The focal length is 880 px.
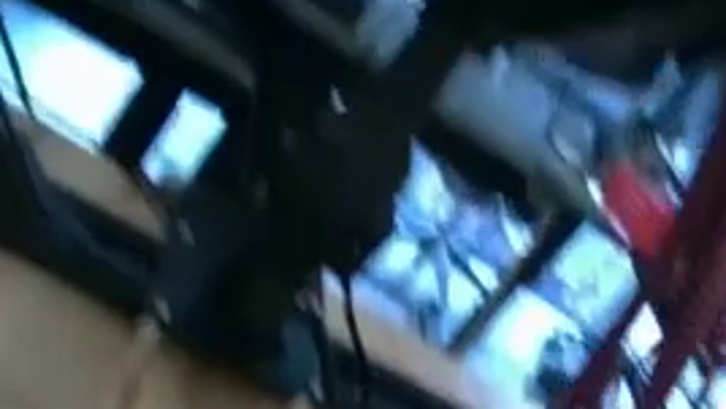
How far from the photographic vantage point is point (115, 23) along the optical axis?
85.0 cm

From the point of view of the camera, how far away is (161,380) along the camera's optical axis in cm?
52.0

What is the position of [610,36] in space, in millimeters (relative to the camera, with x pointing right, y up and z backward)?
(48, 32, -169)

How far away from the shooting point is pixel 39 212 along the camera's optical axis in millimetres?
534

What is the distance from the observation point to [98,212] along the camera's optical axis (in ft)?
1.969

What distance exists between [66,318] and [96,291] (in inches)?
1.33

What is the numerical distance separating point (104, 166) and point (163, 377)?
0.217 m

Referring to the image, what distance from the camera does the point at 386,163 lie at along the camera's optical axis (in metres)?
0.525

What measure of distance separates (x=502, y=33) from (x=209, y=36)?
72.5 centimetres

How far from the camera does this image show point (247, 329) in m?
0.562

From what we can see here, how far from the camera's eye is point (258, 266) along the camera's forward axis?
1.817ft

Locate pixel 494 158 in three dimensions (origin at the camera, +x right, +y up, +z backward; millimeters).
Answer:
(153, 52, -1010)

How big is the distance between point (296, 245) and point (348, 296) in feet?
0.615

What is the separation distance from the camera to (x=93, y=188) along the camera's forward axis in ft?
2.119

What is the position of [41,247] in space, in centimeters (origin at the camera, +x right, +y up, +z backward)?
(-18.5, -2.7, -54.0)

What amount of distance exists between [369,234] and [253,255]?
0.076 m

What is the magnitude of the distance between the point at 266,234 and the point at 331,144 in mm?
70

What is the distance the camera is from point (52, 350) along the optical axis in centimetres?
48.7
